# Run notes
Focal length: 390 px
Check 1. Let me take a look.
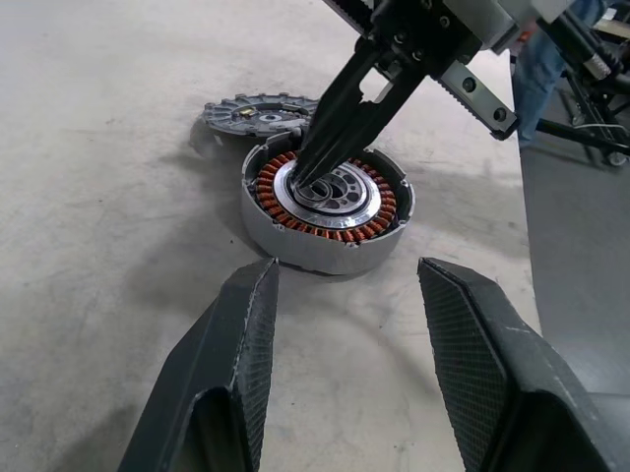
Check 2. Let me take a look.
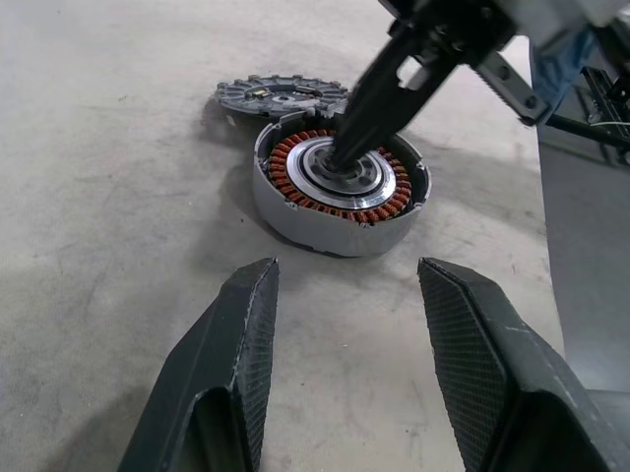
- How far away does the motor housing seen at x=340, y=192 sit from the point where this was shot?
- Approx. 0.189 metres.
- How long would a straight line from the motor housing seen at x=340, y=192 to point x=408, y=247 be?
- Approx. 0.049 metres.
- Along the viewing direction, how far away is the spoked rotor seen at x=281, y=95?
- Approx. 0.265 metres.
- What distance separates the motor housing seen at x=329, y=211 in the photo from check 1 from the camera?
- Approx. 0.196 metres.
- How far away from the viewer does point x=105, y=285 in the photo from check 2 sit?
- Approx. 0.161 metres.
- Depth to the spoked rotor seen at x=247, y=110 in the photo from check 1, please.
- Approx. 0.273 metres.
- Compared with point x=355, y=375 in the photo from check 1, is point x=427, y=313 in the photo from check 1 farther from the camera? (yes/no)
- No.
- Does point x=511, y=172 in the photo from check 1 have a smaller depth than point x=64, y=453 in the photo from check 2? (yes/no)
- No.
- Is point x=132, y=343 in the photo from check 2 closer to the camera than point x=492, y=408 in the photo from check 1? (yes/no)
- No.
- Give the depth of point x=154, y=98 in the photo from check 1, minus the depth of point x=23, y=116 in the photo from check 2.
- 0.058 metres.
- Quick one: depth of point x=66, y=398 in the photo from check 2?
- Approx. 0.130 metres.
